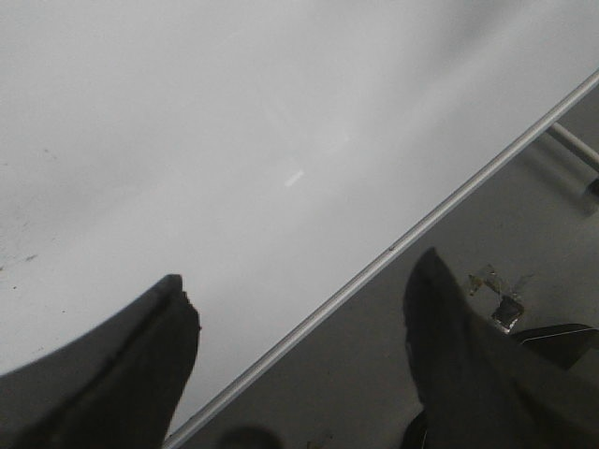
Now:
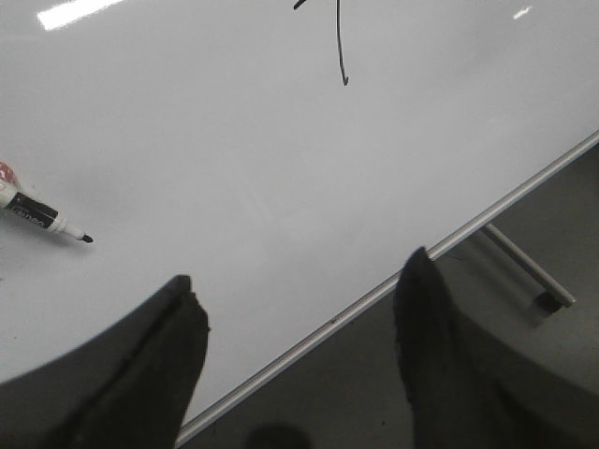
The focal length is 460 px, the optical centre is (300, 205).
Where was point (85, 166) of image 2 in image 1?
[98, 118]
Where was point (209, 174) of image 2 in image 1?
[240, 108]
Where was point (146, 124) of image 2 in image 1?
[158, 58]
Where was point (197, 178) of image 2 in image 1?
[228, 115]
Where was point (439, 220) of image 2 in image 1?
[504, 123]
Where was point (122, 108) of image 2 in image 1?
[126, 42]
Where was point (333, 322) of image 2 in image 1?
[392, 249]
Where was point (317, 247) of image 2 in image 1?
[369, 174]
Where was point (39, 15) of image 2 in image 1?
out of view
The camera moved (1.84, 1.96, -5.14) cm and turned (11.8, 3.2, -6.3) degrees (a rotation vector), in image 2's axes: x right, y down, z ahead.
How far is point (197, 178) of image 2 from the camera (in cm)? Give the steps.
In image 1: (228, 115)
Lens distortion: small
With the camera's turn undone = (228, 115) rotated by (-11.8, -3.2, 6.3) degrees = (208, 202)
Disparity in y = 202 - 178 = 24 px
Pixels from centre = 202 - 205 = -3 px
Depth = (focal length · move down - pixels from centre · move ahead) / disparity = (460 · 1.96 - (-3) · (-5.14)) / 24 = (901.6 - 15.42) / 24 = 886.18 / 24 = 36.9 cm
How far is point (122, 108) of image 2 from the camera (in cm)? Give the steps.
In image 1: (126, 42)
Lens distortion: small
With the camera's turn undone = (126, 42) rotated by (-11.8, -3.2, 6.3) degrees = (120, 122)
Disparity in y = 122 - 108 = 14 px
Pixels from centre = 122 - 205 = -83 px
Depth = (focal length · move down - pixels from centre · move ahead) / disparity = (460 · 1.96 - (-83) · (-5.14)) / 14 = (901.6 - 426.62) / 14 = 474.98 / 14 = 33.9 cm
